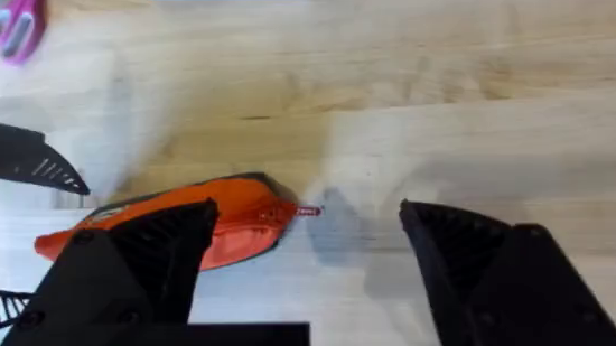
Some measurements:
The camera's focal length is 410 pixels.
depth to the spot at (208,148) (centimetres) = 43.4
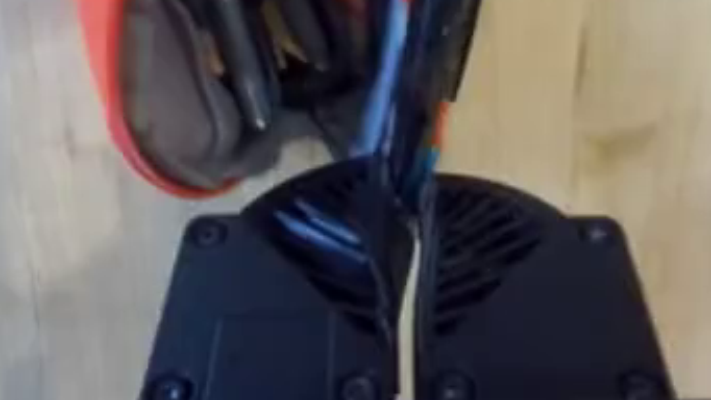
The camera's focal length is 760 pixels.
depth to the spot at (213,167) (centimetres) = 24.5
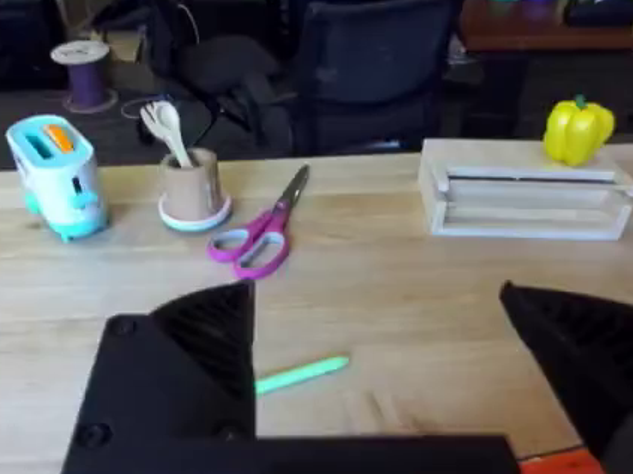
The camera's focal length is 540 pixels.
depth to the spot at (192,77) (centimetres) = 215.3
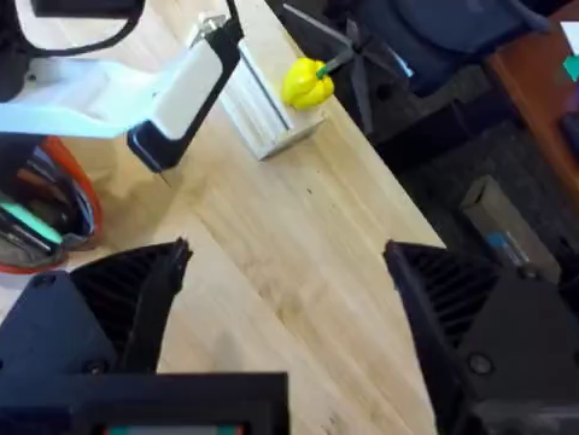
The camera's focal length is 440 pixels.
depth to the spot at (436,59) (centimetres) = 146.3
